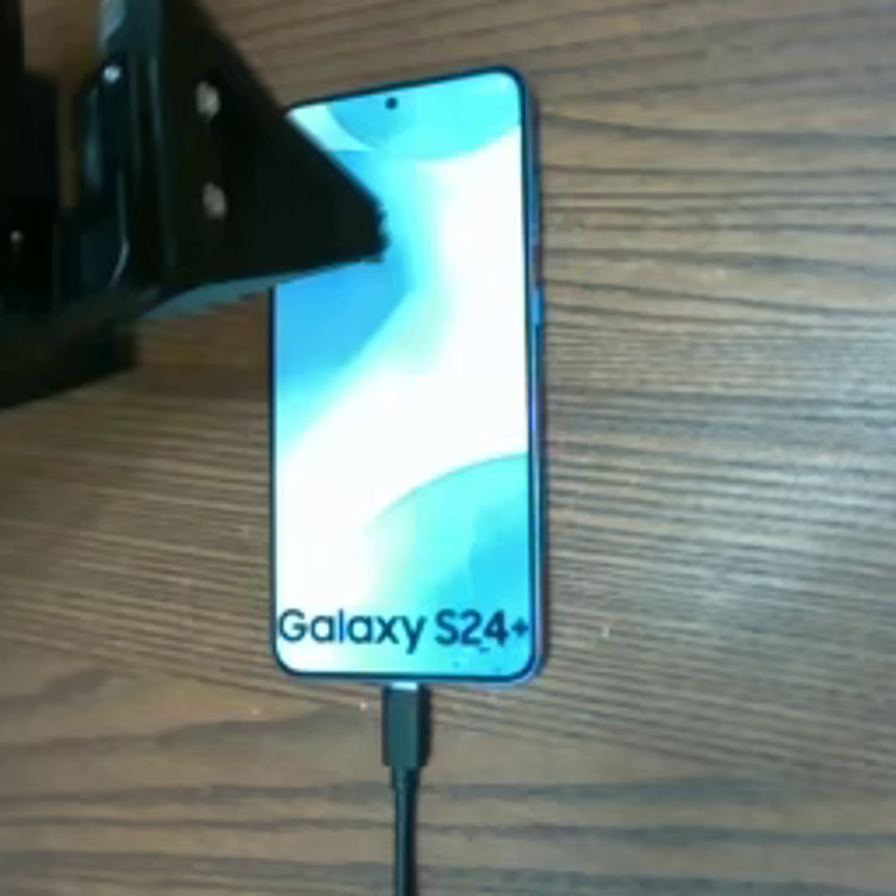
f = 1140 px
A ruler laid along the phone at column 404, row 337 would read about 16 centimeters.
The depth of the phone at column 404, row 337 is 30 centimeters.
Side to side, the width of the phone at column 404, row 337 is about 7 centimeters.
